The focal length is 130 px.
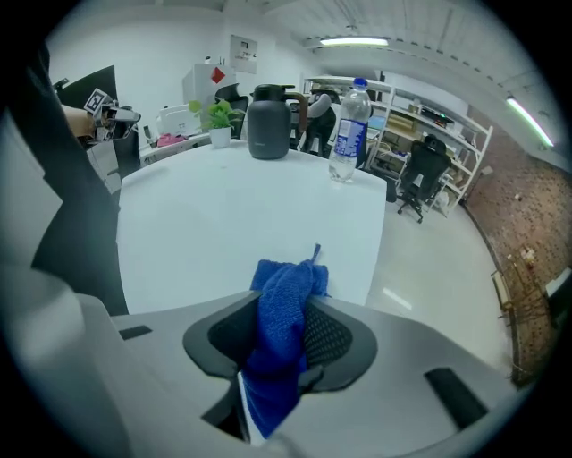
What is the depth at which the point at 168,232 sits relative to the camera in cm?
16.6

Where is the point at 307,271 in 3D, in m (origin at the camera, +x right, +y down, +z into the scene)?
(0.018, 0.037, 0.104)

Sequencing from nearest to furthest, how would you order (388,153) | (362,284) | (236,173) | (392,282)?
(362,284) < (236,173) < (392,282) < (388,153)

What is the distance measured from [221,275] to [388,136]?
3.645m

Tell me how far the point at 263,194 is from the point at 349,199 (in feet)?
0.569

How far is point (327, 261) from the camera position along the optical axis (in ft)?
0.490

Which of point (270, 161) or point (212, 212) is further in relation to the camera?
point (270, 161)

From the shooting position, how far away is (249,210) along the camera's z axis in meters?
0.210

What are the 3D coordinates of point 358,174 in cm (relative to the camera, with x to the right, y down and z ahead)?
(22.8, -15.5, 36.9)

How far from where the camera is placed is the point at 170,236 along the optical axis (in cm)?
16.0

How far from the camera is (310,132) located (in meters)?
1.335

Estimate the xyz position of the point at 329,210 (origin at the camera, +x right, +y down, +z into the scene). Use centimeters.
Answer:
(7.7, -2.5, 22.2)

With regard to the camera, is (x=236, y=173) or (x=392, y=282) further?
(x=392, y=282)

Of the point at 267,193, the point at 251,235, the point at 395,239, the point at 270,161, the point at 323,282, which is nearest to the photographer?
the point at 323,282

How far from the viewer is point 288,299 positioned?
0.283 feet

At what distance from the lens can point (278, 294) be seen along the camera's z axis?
8.8 centimetres

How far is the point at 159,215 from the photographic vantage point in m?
0.192

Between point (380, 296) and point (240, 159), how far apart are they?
50.72 inches

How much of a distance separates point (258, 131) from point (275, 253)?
35.8cm

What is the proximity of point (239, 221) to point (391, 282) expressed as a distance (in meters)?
1.373

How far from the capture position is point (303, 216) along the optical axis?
20.6 cm

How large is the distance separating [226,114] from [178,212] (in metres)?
0.505

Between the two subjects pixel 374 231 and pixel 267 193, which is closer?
pixel 374 231
